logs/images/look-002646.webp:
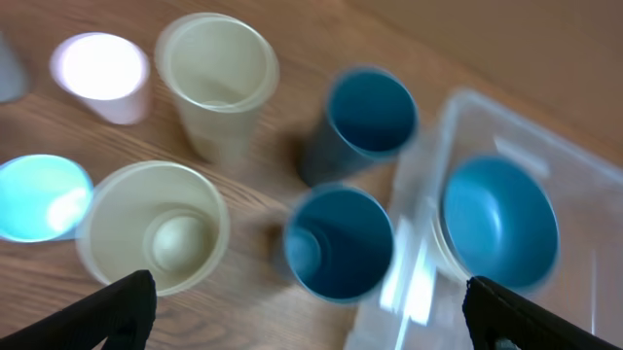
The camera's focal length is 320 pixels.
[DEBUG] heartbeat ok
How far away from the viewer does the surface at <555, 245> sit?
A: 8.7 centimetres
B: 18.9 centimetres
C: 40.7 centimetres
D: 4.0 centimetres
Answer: C
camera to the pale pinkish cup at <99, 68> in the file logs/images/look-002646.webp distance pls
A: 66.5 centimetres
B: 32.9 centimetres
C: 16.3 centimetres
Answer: B
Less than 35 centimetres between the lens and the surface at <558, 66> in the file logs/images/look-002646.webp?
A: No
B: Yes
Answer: A
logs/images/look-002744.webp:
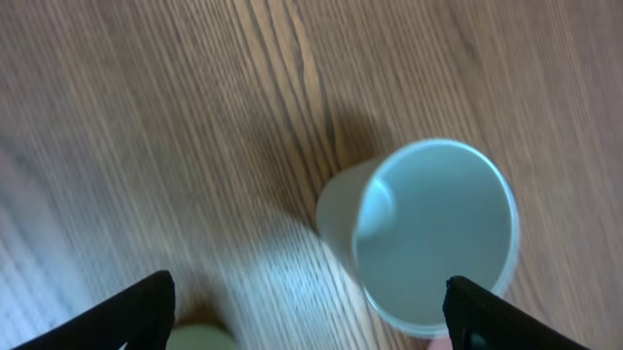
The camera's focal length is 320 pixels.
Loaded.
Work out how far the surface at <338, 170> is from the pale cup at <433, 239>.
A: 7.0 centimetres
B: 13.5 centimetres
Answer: A
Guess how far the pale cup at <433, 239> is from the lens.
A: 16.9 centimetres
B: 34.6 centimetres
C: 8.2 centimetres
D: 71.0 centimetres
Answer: A
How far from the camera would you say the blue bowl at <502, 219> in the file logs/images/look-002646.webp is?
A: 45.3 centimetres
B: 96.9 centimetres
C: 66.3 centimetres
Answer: A
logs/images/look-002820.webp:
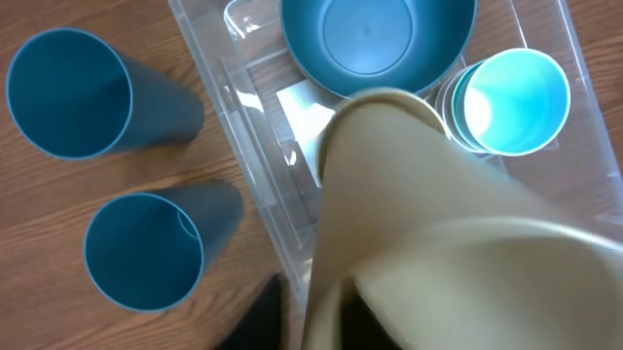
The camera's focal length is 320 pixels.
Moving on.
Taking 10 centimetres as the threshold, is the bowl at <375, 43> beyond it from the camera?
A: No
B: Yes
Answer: B
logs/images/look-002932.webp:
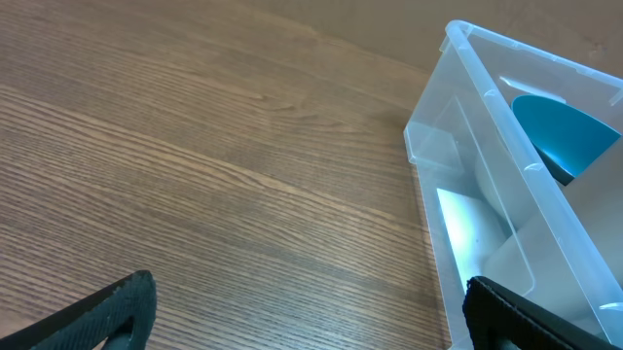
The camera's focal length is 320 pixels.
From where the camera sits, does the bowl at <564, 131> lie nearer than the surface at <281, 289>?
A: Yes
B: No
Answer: B
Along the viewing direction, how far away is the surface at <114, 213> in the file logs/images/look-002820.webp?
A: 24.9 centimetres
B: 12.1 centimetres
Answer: A
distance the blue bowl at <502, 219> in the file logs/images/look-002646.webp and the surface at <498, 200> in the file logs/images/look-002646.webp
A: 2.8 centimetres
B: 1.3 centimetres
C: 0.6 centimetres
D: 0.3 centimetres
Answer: A
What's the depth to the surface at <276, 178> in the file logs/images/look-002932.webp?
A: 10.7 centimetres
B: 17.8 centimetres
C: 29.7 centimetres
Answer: C
